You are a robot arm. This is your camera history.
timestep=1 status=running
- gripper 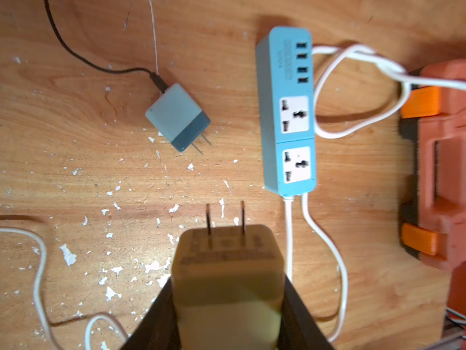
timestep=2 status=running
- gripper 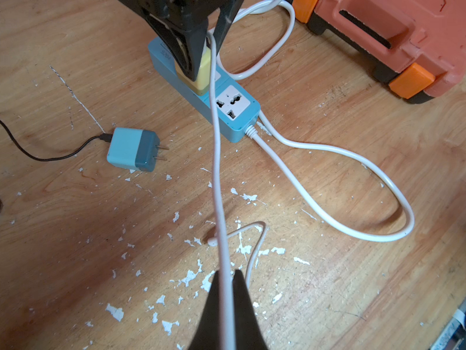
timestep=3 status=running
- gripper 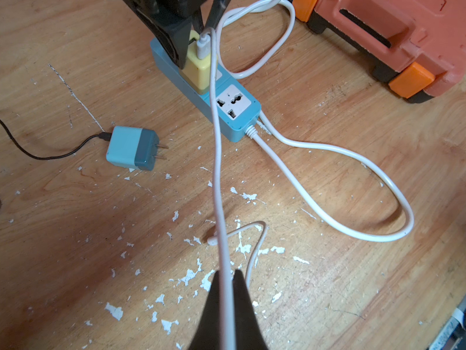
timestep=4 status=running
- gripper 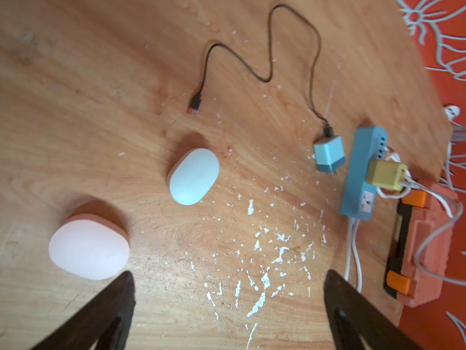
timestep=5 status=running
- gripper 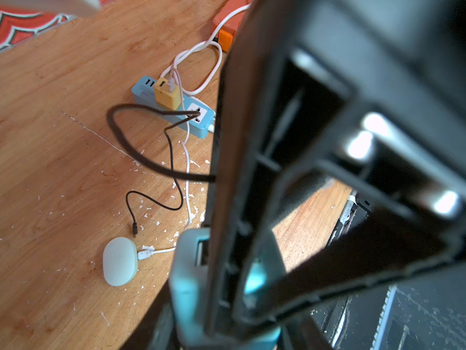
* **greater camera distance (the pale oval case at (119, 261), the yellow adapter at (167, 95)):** The yellow adapter.
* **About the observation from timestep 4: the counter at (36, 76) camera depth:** 0.149m.
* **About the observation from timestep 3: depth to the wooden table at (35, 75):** 0.242m.
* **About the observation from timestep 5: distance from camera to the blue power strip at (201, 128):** 0.360m.
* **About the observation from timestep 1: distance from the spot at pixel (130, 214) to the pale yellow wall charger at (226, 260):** 0.161m.
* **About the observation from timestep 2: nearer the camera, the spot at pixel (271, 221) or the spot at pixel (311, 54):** The spot at pixel (271, 221).
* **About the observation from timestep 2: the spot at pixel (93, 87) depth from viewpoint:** 0.249m.
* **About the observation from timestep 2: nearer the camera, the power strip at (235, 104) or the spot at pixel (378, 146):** The power strip at (235, 104).
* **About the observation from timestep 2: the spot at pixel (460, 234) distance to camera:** 0.261m.
